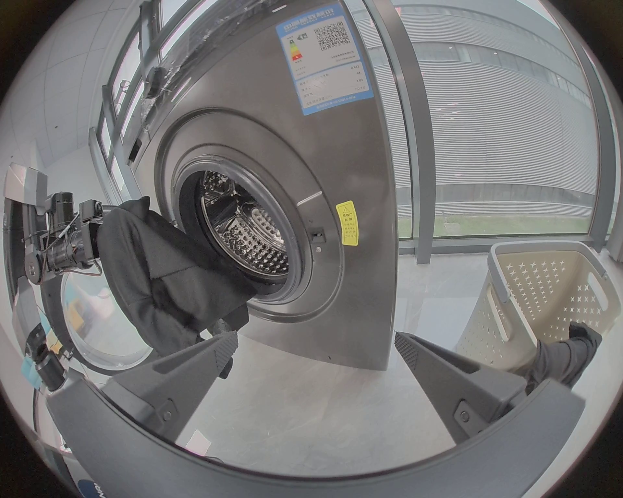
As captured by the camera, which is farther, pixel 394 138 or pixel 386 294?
pixel 394 138

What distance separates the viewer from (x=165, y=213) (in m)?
0.340

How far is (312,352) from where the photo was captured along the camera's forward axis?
0.456 metres

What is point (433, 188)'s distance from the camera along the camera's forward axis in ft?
1.752

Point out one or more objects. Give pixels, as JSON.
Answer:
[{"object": "laundry basket", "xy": [551, 286]}]

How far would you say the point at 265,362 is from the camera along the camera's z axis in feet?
1.737

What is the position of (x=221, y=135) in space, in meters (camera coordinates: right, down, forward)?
(-0.119, -0.149, 0.179)

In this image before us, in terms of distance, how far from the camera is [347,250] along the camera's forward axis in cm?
20.9

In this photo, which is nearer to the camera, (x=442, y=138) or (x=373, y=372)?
(x=373, y=372)

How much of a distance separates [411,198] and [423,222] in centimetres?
13.7

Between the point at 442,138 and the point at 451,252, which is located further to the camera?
the point at 451,252

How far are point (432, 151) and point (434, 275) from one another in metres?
0.510

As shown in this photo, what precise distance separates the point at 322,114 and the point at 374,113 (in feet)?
0.157

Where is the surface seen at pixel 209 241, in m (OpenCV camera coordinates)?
(-0.277, -0.021, 0.414)

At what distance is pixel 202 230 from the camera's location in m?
0.397

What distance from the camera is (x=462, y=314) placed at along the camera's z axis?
1.476ft

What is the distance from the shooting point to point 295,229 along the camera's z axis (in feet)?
0.745

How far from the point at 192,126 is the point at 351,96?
22.4 cm
